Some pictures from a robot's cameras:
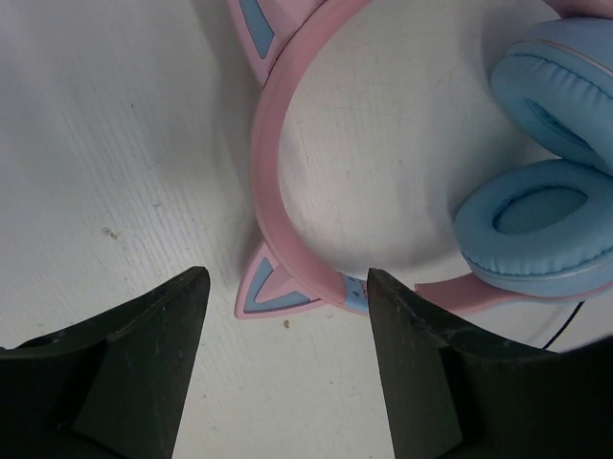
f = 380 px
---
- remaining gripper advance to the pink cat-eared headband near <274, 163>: 5.7 centimetres.
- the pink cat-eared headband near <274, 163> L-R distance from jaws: Left 0.7 centimetres.
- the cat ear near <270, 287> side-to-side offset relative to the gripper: Left 1.0 centimetres.
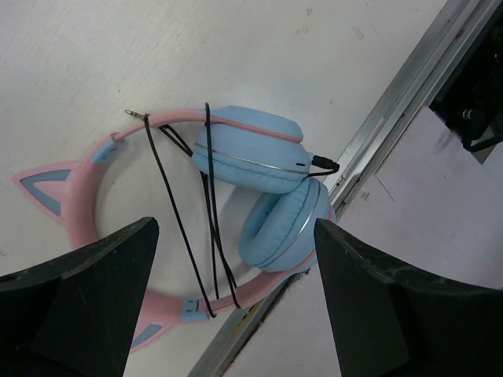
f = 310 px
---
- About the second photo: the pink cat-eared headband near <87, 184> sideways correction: Left 11.6 centimetres.
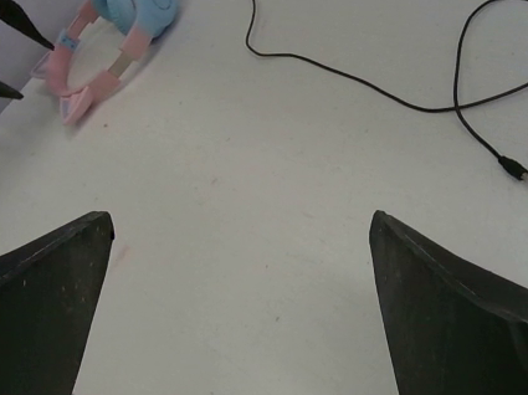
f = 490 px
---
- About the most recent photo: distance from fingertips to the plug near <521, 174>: 23.0 centimetres.
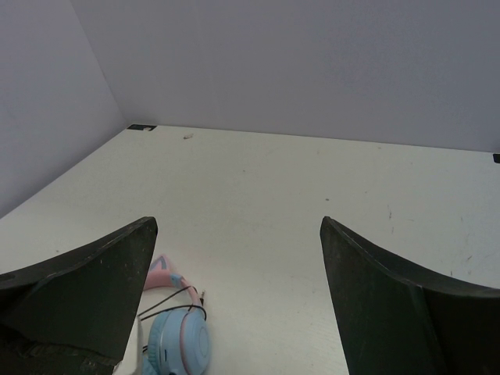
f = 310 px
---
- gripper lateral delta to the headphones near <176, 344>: Left 7.4 centimetres.
